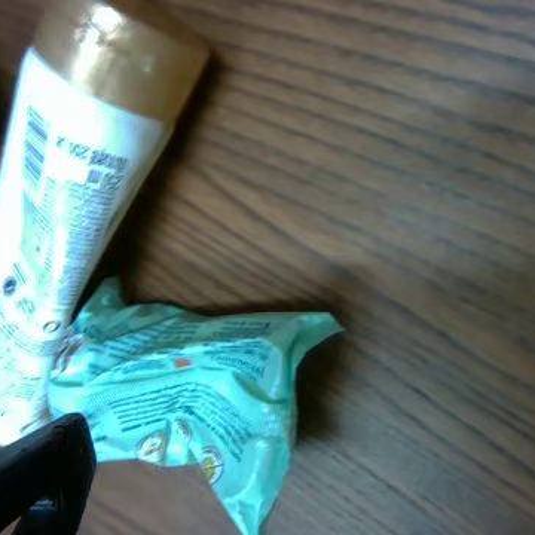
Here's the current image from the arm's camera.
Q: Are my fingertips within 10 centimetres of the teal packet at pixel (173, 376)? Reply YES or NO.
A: YES
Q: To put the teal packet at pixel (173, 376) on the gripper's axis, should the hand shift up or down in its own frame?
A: down
